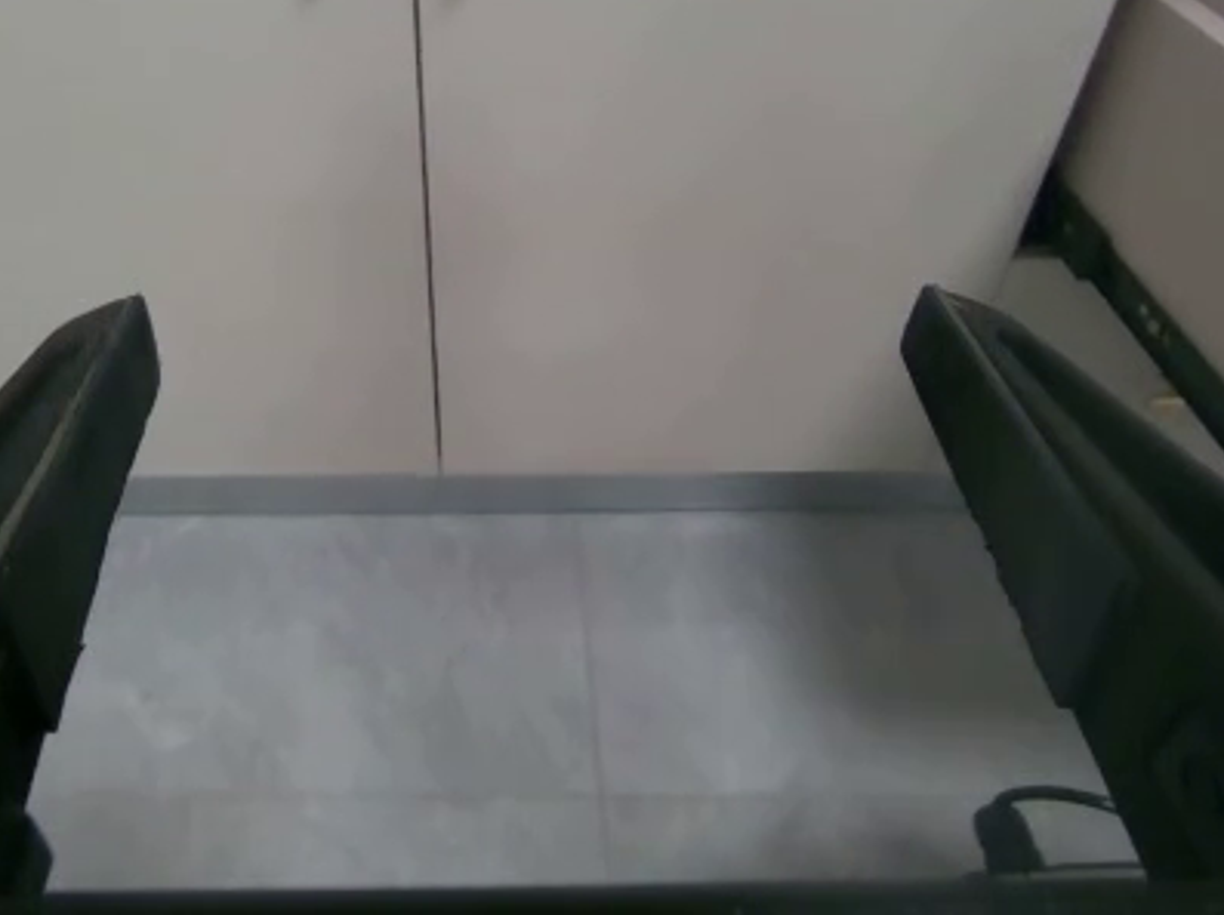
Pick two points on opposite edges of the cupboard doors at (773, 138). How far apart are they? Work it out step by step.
Actual span: about 41.4 cm
Endpoints: (427, 138), (1055, 138)
Apparent span = 1055 - 427 = 628 px
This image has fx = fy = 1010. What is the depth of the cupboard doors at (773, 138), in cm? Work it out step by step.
Depth = focal length * actual span / apparent span = 1010 * 41.4 / 628 = 66.6 cm
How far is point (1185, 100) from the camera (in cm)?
56.3
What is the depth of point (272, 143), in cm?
65.8
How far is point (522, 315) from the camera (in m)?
0.762
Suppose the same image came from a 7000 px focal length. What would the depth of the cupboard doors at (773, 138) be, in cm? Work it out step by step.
Depth = focal length * actual span / apparent span = 7000 * 41.4 / 628 = 461.5 cm
